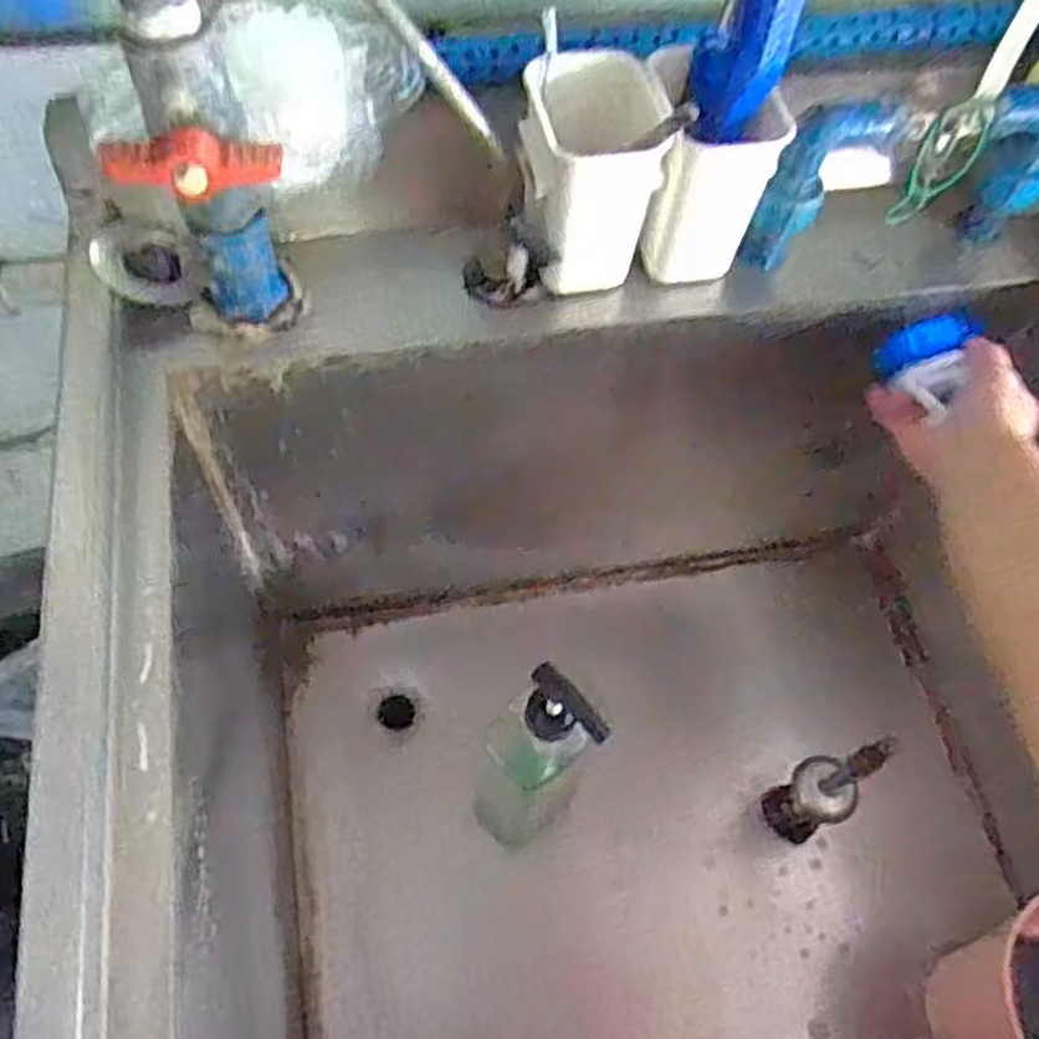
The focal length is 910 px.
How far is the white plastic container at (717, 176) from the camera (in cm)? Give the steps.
Endpoints: (688, 45), (679, 284)
Actual size ≈ 14.7 cm
Apparent size = √((688 - 679)² + (284 - 45)²) = 239 px
Distance = focal length · actual size / apparent size = 910 · 14.7 / 239 = 56.0 cm
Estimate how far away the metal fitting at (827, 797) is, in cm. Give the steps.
Endpoints: (763, 819), (895, 748)
Actual size ≈ 12.0 cm
Apparent size = √((895 - 763)² + (819 - 748)²) = 150 px
Distance = focal length · actual size / apparent size = 910 · 12.0 / 150 = 72.8 cm
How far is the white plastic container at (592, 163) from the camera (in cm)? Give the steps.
Endpoints: (584, 50), (606, 291)
Actual size ≈ 14.5 cm
Apparent size = √((606 - 584)² + (291 - 50)²) = 242 px
Distance = focal length · actual size / apparent size = 910 · 14.5 / 242 = 54.5 cm
